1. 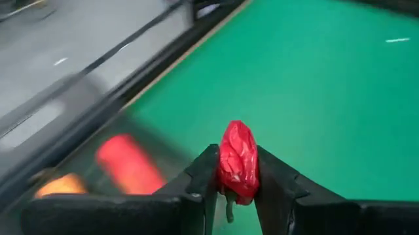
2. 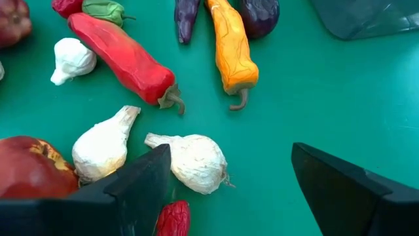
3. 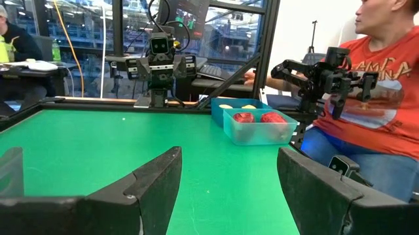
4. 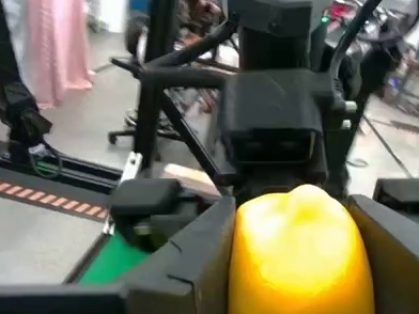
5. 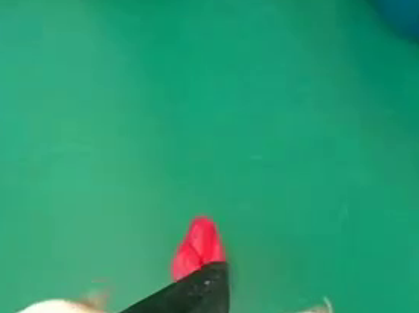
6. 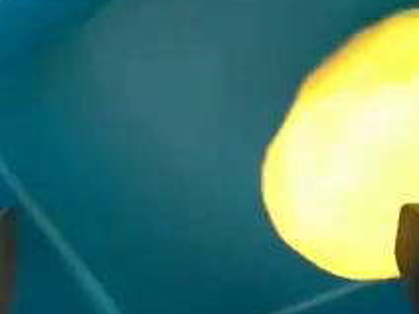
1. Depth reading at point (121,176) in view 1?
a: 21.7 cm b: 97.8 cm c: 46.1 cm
a: 21.7 cm
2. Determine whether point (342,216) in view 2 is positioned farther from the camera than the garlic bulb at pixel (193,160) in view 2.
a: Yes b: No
b: No
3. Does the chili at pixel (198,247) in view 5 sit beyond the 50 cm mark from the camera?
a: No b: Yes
a: No
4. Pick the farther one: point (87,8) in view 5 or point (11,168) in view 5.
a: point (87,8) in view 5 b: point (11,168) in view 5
a: point (87,8) in view 5
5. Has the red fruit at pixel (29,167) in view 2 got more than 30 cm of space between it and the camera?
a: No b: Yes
a: No
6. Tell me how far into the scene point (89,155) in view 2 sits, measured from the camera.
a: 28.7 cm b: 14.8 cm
b: 14.8 cm
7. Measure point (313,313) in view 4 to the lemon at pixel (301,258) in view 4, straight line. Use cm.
1.2 cm
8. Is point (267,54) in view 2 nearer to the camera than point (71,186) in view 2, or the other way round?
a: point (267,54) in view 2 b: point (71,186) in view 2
b: point (71,186) in view 2
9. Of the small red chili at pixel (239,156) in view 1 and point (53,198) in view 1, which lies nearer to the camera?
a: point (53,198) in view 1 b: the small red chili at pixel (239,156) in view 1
a: point (53,198) in view 1
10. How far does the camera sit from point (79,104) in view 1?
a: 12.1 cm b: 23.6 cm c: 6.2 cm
b: 23.6 cm
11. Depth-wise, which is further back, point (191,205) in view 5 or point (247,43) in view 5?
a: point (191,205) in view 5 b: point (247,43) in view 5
b: point (247,43) in view 5
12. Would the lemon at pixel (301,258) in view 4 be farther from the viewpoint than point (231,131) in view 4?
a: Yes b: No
b: No
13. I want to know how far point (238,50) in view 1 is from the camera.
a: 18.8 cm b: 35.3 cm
b: 35.3 cm
